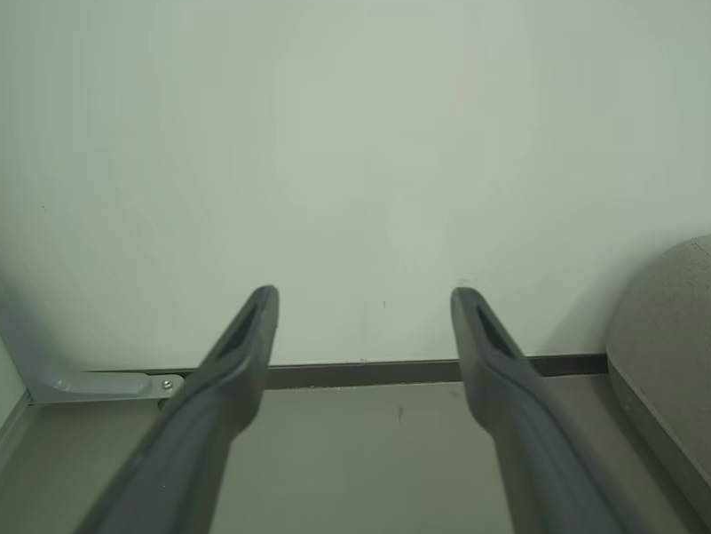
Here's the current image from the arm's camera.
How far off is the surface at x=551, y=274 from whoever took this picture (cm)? ~67.8 cm
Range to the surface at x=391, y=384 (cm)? ~76.8 cm
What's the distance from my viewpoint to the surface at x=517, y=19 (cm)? ~48.4 cm
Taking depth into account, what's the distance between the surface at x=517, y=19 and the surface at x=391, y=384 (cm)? ~58.1 cm
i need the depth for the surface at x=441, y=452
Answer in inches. ~25.7 in
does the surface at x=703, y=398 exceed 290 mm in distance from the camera Yes
